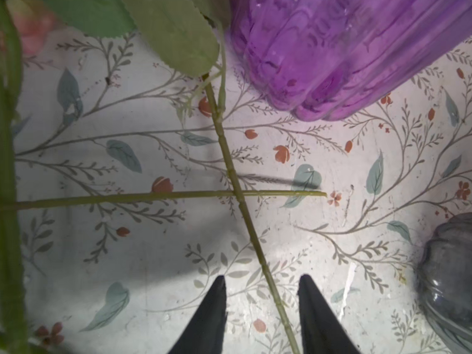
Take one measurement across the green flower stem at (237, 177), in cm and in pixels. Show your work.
Physical size ≈ 15.3 cm
Edges: (208, 83), (282, 323)
Apparent size = √((282 - 208)² + (323 - 83)²) = 251 px
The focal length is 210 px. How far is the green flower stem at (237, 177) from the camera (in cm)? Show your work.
Distance from the camera = focal length · physical size / apparent size = 210 · 15.3 / 251 = 12.8 cm
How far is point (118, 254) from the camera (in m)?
0.117
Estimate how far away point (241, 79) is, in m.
0.137
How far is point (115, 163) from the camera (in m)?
0.118
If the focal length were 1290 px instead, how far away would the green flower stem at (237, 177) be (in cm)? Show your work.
Distance from the camera = focal length · physical size / apparent size = 1290 · 15.3 / 251 = 78.6 cm
